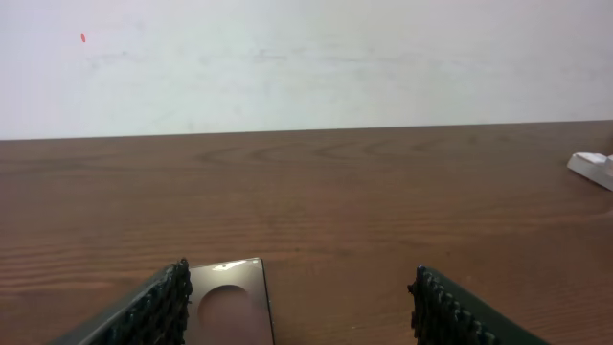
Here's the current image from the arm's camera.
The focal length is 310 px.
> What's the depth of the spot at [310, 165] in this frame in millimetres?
Approximately 508 mm.
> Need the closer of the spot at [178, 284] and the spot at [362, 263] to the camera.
The spot at [178, 284].
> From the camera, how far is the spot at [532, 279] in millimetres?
Approximately 333 mm.
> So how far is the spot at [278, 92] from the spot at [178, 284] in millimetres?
Approximately 533 mm.
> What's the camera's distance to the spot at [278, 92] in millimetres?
Approximately 587 mm.
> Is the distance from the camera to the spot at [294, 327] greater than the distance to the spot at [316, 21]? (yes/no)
No.
